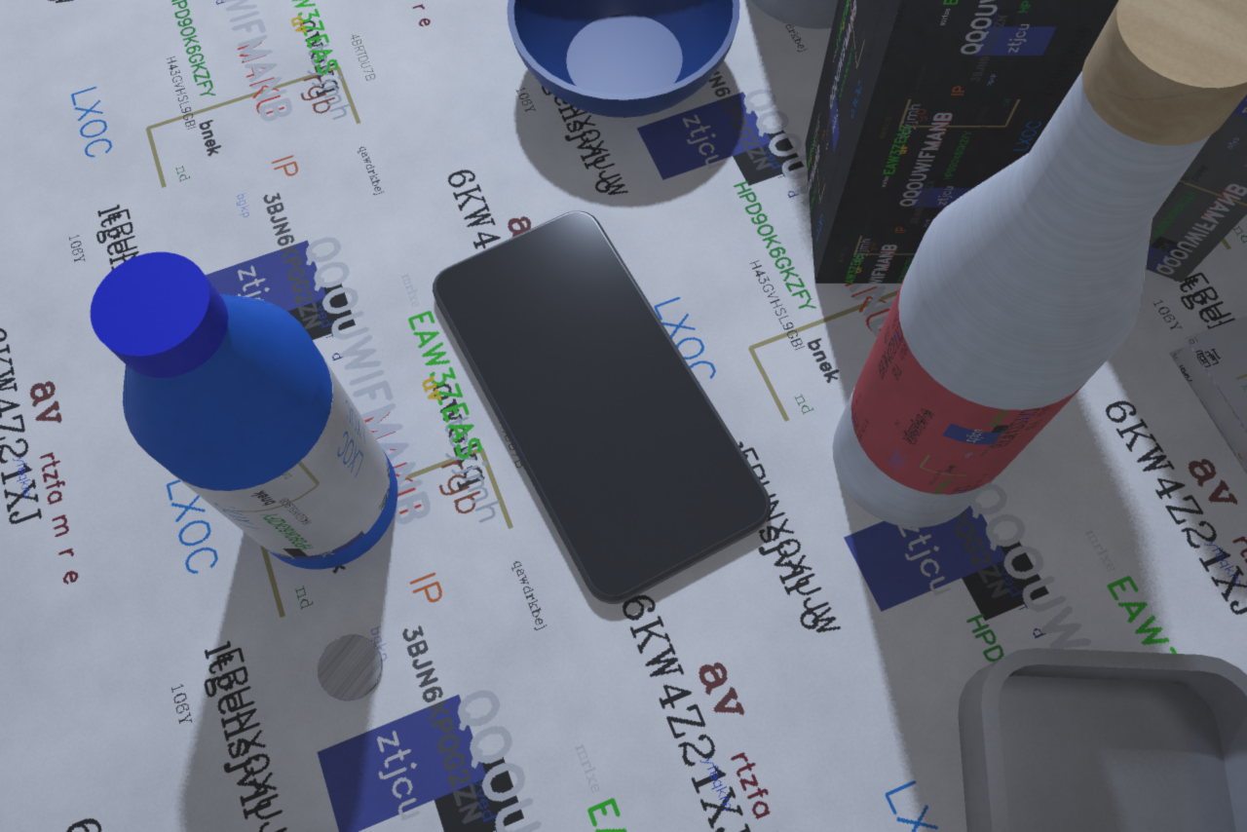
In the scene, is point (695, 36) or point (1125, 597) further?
point (695, 36)

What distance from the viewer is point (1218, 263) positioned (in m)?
0.441

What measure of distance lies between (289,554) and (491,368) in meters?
0.106

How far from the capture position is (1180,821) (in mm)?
353

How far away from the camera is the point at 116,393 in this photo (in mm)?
426

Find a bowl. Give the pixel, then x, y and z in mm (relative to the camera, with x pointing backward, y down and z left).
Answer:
(623, 50), at (-486, -172, 0)

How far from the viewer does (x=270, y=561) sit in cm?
39.7

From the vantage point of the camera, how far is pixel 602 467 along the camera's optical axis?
40.1 cm

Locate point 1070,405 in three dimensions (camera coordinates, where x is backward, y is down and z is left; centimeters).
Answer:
(-41.7, -0.4, -18.0)

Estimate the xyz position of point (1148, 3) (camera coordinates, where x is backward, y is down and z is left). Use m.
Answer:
(-0.199, -0.079, -0.101)

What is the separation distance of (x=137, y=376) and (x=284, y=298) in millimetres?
170

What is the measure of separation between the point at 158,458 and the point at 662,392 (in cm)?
19.0

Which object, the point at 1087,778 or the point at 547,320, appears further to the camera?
the point at 547,320

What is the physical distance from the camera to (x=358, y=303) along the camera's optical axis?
440 millimetres

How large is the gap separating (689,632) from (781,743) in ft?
0.166

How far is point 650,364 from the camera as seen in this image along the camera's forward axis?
1.370 feet

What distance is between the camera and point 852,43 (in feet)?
1.184

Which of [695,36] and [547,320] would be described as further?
[695,36]
